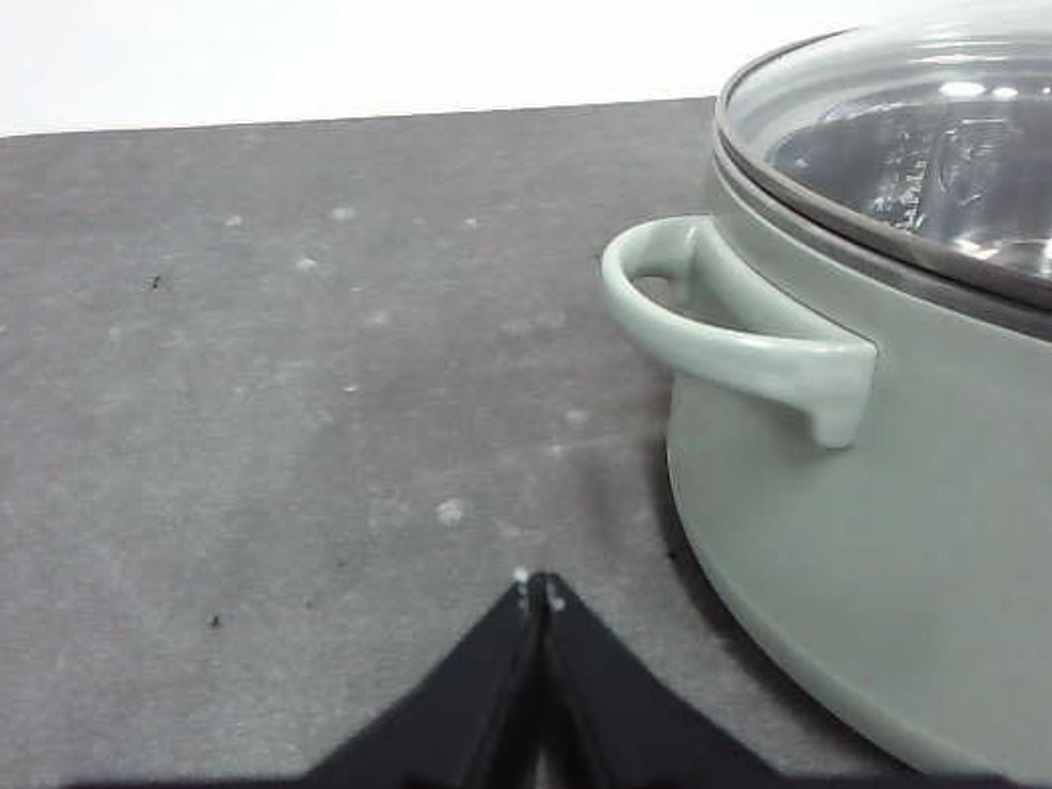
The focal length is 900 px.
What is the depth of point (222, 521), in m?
0.320
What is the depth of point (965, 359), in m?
0.163
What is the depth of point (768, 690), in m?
0.254
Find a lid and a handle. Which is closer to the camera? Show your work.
Lid: at (977, 142), depth ≈ 31.6 cm
Handle: at (817, 371), depth ≈ 17.9 cm
Comparison: 17.9 < 31.6
Closer: handle
